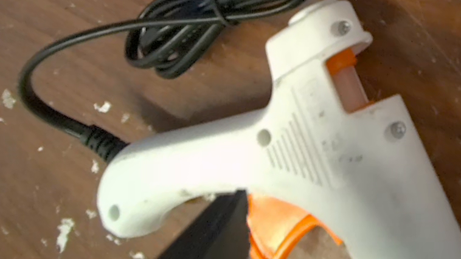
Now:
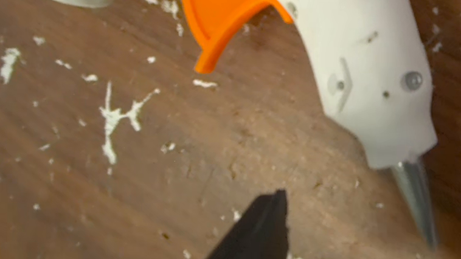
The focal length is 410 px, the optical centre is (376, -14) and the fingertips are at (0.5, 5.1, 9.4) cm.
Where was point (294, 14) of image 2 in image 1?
[346, 248]
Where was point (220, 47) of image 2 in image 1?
out of view
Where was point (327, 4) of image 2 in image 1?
[376, 239]
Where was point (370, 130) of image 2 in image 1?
out of view
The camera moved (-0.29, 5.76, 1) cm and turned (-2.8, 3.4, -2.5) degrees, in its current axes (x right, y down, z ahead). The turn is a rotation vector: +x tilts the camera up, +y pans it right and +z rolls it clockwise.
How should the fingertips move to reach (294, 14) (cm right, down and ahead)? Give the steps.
Match in image 1: (346, 248)
Lens distortion: small, but non-square pixels can throw off triangulation
Depth ≈ 11.0 cm
Right of the camera = (x - centre x) · depth / focal length = (294 - 376) · 11.0 / 410 = -2.2 cm
Down from the camera = (y - centre y) · depth / focal length = (14 - (-14)) · 11.0 / 410 = 0.8 cm
Offset = (right, down, depth) - fingertips = (-2.2, 0.8, 11.0) - (0.5, 5.1, 9.4) = (-2.7, -4.3, 1.6) cm
Would closing now pinch that exact spot? no
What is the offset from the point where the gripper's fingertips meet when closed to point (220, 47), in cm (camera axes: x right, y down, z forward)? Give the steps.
Match in image 1: out of view, so can't triangulate
Depth ≈ 12.5 cm
Right of the camera = (x - centre x) · depth / focal length = (220 - 376) · 12.5 / 410 = -4.8 cm
Down from the camera = (y - centre y) · depth / focal length = (47 - (-14)) · 12.5 / 410 = 1.9 cm
Offset = (right, down, depth) - fingertips = (-4.8, 1.9, 12.5) - (0.5, 5.1, 9.4) = (-5.3, -3.2, 3.1) cm
Would closing now pinch that exact spot? no
